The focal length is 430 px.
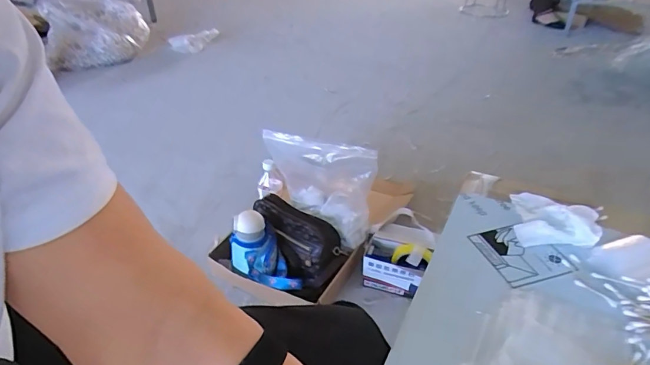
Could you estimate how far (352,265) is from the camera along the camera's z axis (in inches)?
42.07

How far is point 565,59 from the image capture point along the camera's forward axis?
2244 mm

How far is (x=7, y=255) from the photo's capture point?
0.198 metres

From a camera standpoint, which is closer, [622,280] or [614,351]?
[614,351]

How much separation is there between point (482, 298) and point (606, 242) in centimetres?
18.3

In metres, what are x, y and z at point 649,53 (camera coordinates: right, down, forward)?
(1.554, -0.620, 2.084)

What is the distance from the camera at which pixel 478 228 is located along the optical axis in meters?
0.567

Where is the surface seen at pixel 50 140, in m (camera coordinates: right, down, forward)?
(-0.127, -0.019, 0.201)

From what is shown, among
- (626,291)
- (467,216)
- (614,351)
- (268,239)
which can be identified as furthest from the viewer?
(268,239)

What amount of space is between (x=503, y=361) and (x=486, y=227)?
0.656 ft

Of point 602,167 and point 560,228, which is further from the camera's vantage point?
point 602,167

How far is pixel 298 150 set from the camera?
39.44 inches

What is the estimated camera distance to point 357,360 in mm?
411

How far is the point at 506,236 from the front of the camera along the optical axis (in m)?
0.551

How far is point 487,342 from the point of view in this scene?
42.0 cm

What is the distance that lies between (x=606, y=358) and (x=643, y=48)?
228.6 centimetres

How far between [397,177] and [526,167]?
586 millimetres

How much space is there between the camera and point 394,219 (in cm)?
116.4

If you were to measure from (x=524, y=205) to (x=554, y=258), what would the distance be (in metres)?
0.100

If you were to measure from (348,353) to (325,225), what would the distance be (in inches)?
24.80

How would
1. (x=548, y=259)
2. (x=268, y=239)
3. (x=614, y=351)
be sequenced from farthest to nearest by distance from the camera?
(x=268, y=239), (x=548, y=259), (x=614, y=351)

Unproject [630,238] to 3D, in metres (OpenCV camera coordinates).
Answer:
(0.362, 0.066, 0.516)
